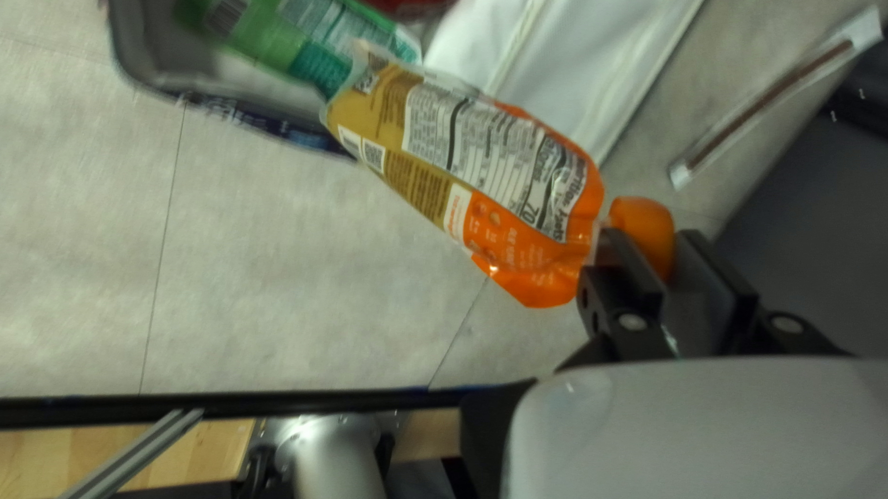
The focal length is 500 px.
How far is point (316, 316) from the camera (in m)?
0.48
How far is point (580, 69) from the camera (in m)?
0.39
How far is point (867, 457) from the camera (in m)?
0.07
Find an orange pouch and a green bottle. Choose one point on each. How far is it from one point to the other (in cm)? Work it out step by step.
Orange pouch: pixel (479, 180), depth ~ 17.6 cm
Green bottle: pixel (292, 35), depth ~ 29.6 cm
Offset in the image plane ~ 14.6 cm
Depth offset = 29.6 - 17.6 = 12.0 cm
Total distance = sqrt(offset in the image plane**2 + depth offset**2) = sqrt(14.6**2 + 12.0**2) = 18.9 cm
